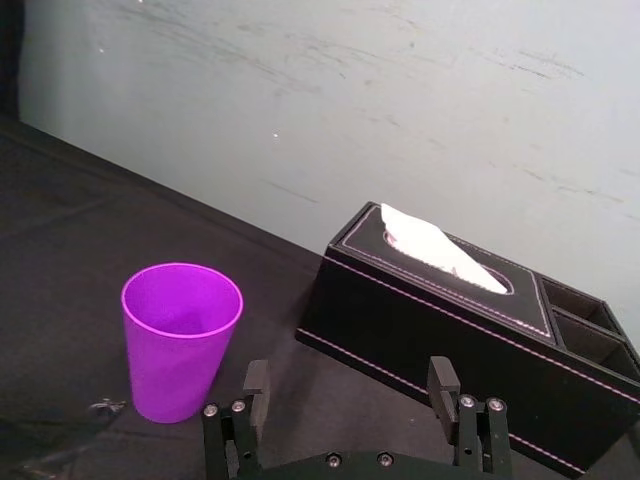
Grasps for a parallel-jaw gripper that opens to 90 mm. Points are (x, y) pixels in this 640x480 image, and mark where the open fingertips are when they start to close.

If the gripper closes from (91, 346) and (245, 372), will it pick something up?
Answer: Yes

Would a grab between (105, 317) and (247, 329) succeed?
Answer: Yes

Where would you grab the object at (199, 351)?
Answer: [[98, 328], [250, 341]]

